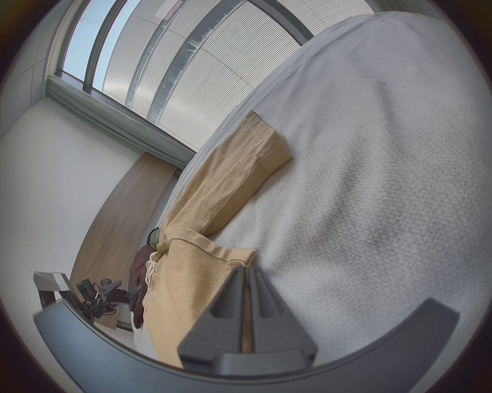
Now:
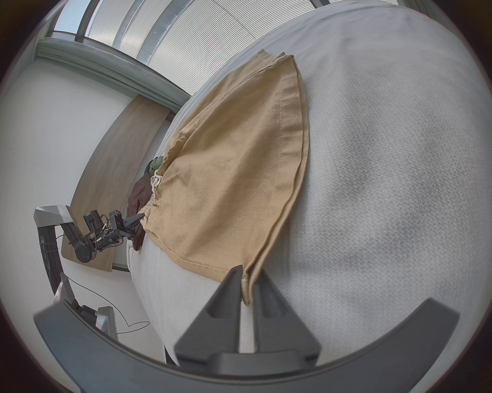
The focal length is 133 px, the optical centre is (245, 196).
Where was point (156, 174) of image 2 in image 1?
[151, 259]
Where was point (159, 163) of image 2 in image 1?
[158, 240]
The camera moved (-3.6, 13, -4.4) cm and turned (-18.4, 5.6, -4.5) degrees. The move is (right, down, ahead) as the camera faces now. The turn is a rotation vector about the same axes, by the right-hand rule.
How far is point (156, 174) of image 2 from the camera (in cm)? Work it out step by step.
Match in image 1: (151, 259)
Lens distortion: too large to triangulate
Depth ≈ 38.0 cm
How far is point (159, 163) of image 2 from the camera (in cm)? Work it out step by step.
Match in image 1: (158, 240)
Lens distortion: too large to triangulate
Depth ≈ 47.8 cm
